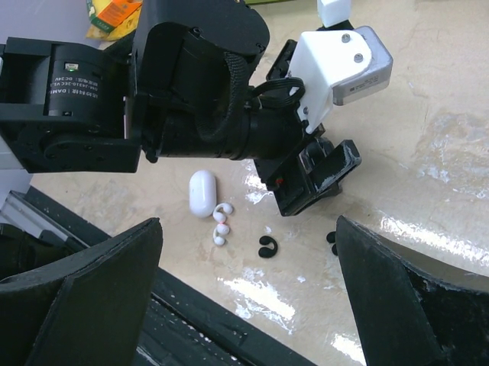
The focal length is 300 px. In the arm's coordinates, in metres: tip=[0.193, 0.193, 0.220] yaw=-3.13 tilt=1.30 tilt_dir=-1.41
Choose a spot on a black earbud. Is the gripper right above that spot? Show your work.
Black earbud: at (265, 252)
Where the gripper would land: (338, 269)
Offset right in the picture ≈ -0.080 m
Offset up in the picture ≈ 0.023 m
Picture right, in the arm's axes = (cos(yaw), sin(yaw)) = (cos(-3.13), sin(-3.13)) = (-1.000, -0.012)
Picture up, in the arm's axes = (-sin(yaw), cos(yaw)) = (0.012, -1.000)
Move = offset right · picture right + offset up · picture up = -0.080 · (-1.000, -0.012) + 0.023 · (0.012, -1.000) = (0.080, -0.022) m
Target = tip + move = (0.193, 0.193) + (0.080, -0.022) = (0.273, 0.171) m
Length of the move = √(0.080² + (-0.022)²) = 0.083 m
Lined up (within 0.02 m)? 0.083 ≥ 0.02, so no
